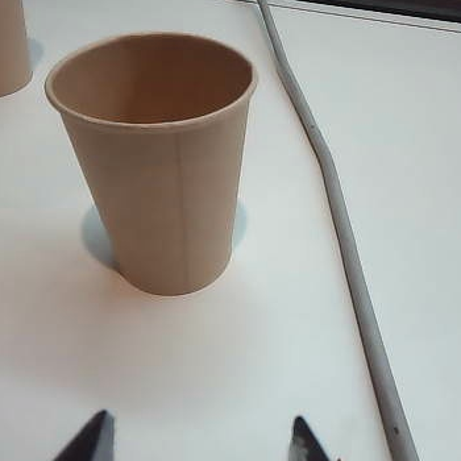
In this image, how far are the gripper's fingertips from the tan paper cup (metres)? Just the number. Answer: 0.123
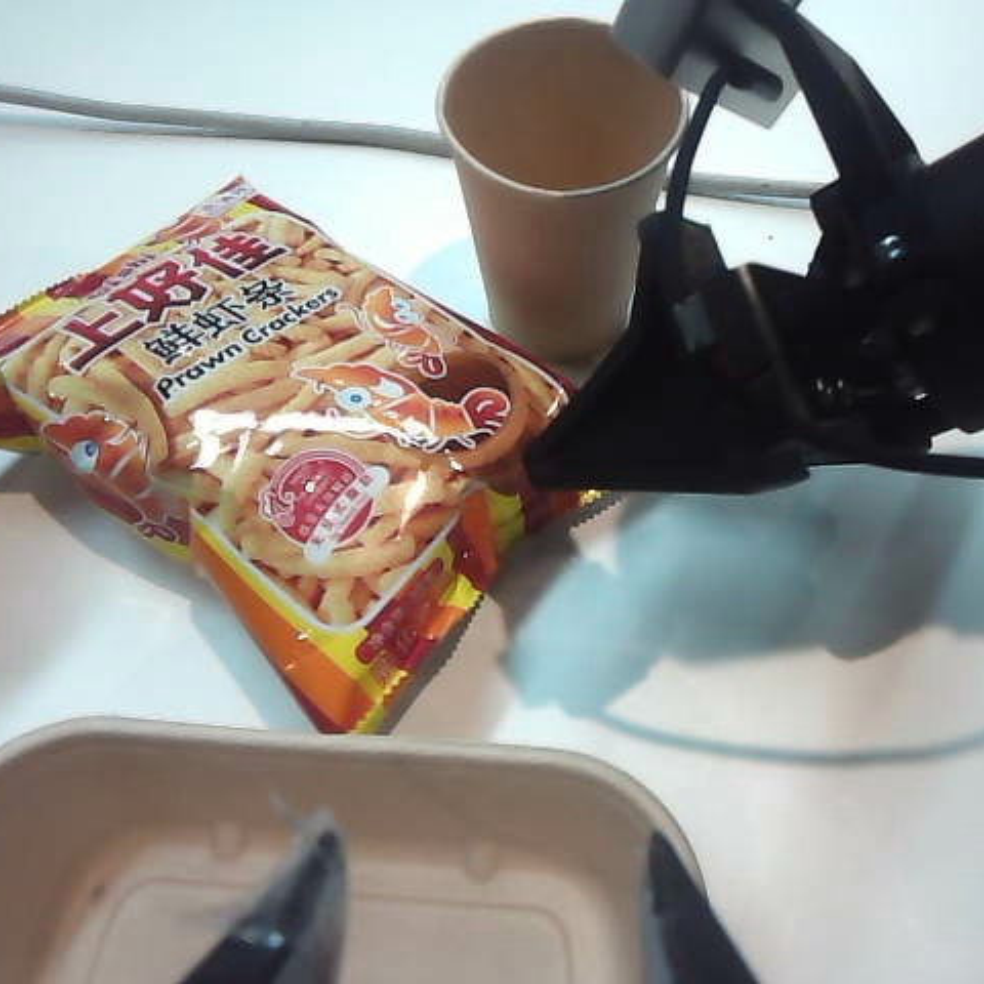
In this image, how far are the gripper's fingertips from the cup at (560,175) (metres)? Just the number. Answer: 0.267
